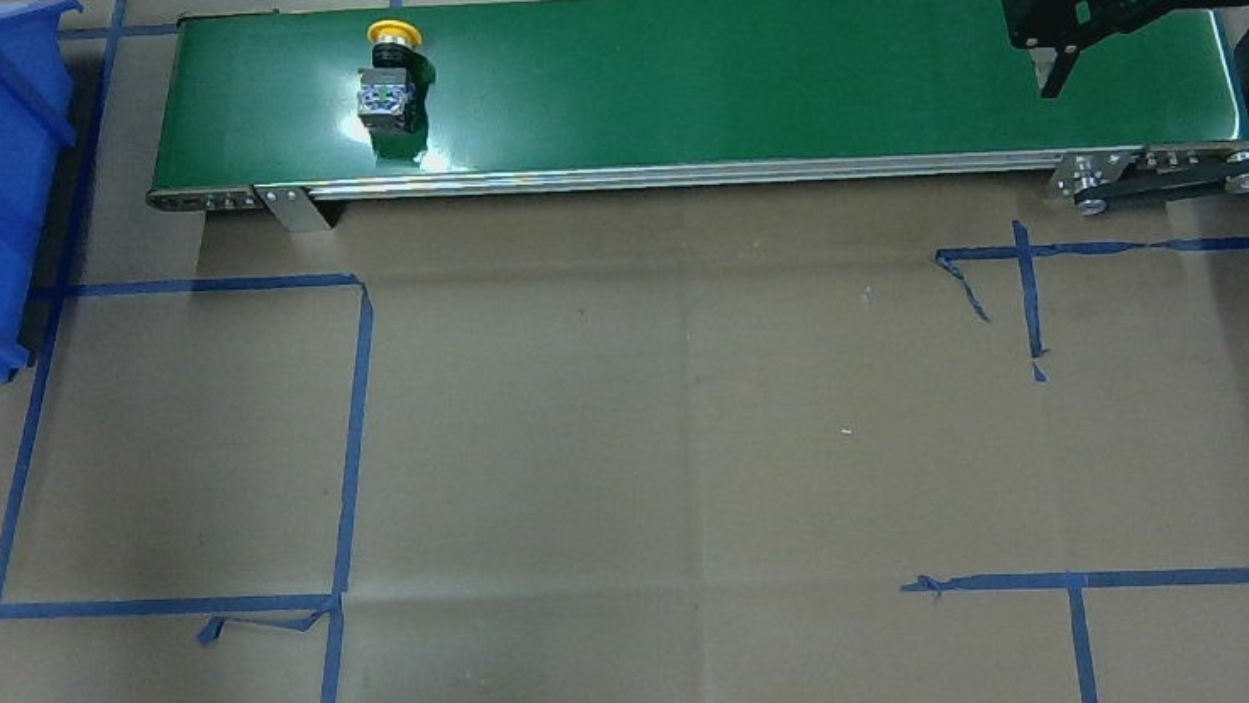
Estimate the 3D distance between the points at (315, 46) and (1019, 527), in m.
0.622
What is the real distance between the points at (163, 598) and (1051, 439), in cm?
61.8
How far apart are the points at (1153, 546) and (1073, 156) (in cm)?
27.1
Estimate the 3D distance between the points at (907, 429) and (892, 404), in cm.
2.0
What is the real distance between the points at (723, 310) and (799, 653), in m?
0.246
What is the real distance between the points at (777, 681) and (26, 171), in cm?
66.3
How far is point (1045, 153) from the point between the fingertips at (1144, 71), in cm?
30.1
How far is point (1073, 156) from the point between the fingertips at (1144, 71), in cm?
30.6
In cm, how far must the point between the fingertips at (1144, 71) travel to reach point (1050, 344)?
33.8
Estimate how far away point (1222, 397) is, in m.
0.824
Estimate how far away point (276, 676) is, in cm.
77.9
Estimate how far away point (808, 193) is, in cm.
90.3
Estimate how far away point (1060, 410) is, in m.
0.828
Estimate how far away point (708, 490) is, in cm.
81.4
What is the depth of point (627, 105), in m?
0.866
